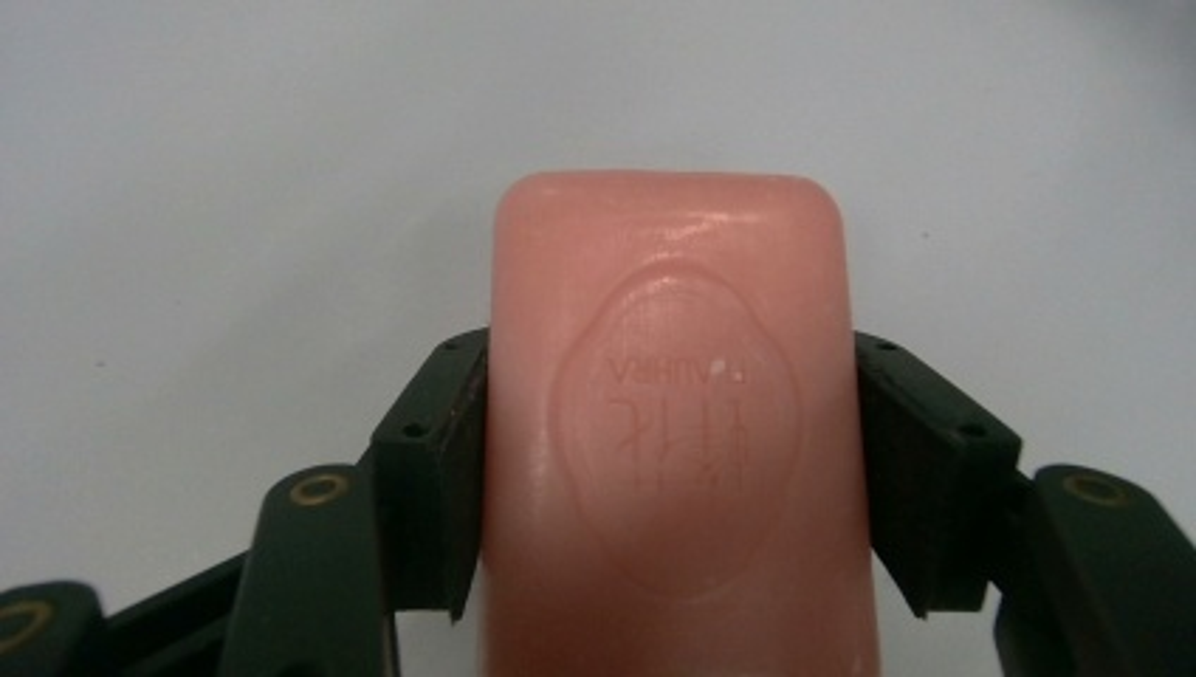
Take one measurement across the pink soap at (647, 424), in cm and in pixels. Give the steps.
True size ≈ 4.9 cm
Opposite edges: (489, 424), (856, 424)
Apparent size = 856 - 489 = 367 px
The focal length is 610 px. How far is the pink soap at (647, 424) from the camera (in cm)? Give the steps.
Depth = focal length · true size / apparent size = 610 · 4.9 / 367 = 8.1 cm
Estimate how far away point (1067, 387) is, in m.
0.124
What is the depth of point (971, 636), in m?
0.111
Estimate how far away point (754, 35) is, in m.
0.142
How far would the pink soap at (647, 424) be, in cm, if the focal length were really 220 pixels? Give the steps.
Depth = focal length · true size / apparent size = 220 · 4.9 / 367 = 2.9 cm
